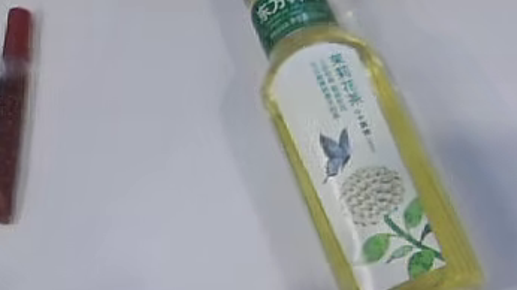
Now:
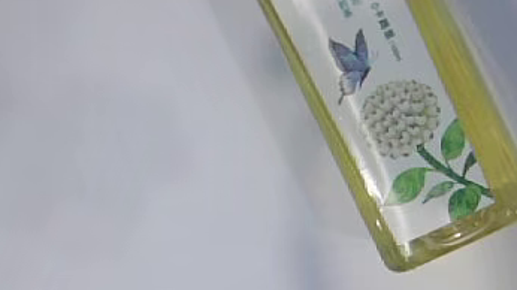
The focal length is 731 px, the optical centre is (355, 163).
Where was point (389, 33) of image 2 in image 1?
[366, 131]
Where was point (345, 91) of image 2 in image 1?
[330, 173]
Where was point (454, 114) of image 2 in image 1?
[415, 193]
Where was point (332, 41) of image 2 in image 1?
[322, 135]
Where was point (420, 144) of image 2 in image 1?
[386, 214]
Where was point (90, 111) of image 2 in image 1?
[114, 213]
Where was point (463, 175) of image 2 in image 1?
[421, 241]
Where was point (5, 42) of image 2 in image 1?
[54, 156]
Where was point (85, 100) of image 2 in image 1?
[112, 204]
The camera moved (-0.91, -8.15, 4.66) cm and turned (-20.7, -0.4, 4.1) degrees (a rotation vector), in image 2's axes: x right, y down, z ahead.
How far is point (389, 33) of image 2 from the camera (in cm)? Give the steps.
In image 1: (366, 131)
Lens distortion: small
Without the rotation = (366, 131) rotated by (20.7, 0.4, -4.1) degrees = (360, -151)
Disparity in y = -151 - 33 = -184 px
Pixels from centre = -151 - 163 = -314 px
Depth = (focal length × move down - pixels from centre × move ahead) / disparity = (731 × (-8.15) - (-314) × 4.66) / (-184) = (-5957.65 - (-1463.24)) / (-184) = -4494.41 / (-184) = 24.4 cm
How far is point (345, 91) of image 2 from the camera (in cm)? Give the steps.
In image 1: (330, 173)
Lens distortion: small
Without the rotation = (330, 173) rotated by (20.7, 0.4, -4.1) degrees = (325, -100)
Disparity in y = -100 - 91 = -191 px
Pixels from centre = -100 - 163 = -263 px
Depth = (focal length × move down - pixels from centre × move ahead) / disparity = (731 × (-8.15) - (-263) × 4.66) / (-191) = (-5957.65 - (-1225.58)) / (-191) = -4732.07 / (-191) = 24.8 cm
